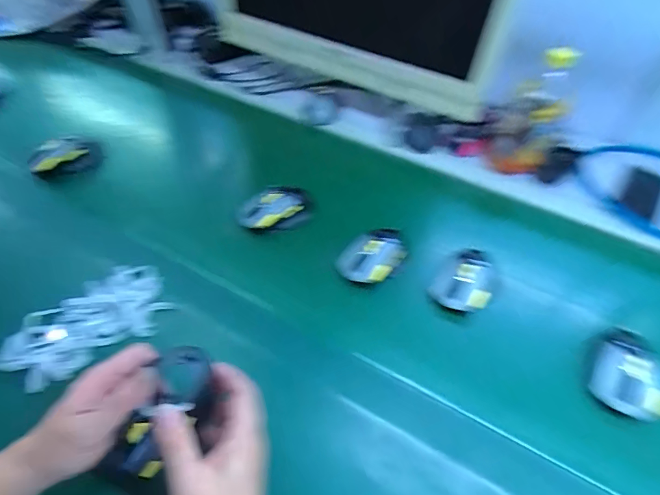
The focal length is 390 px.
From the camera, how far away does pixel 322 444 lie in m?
0.405

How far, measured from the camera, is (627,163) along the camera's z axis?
70.2cm

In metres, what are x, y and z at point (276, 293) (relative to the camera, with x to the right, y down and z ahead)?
(-0.074, 0.064, 0.539)

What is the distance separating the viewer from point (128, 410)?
1.019ft

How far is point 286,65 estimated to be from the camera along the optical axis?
80.2cm

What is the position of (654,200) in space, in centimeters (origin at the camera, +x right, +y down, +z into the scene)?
(55.8, -8.1, 67.0)

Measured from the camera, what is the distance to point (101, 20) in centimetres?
113.2

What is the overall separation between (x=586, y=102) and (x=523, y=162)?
0.689ft

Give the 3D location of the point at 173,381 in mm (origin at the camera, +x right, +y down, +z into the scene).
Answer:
(-132, 113, 330)

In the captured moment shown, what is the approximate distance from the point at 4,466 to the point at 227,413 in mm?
173

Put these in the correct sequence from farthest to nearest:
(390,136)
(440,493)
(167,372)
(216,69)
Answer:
(216,69) → (390,136) → (440,493) → (167,372)

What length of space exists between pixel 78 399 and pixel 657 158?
914 millimetres

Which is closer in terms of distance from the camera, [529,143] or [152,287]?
[152,287]

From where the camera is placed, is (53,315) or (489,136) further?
(489,136)

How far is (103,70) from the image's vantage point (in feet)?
3.040

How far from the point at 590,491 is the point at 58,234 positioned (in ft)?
2.814

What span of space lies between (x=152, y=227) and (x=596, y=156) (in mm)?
821

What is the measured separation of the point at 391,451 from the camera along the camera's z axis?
1.313 ft

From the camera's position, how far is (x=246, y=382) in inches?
14.14

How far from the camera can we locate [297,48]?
721mm

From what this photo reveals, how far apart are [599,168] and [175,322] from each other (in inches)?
29.71

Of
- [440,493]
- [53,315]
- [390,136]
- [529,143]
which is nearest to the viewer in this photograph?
[440,493]

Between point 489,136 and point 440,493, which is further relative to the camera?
point 489,136
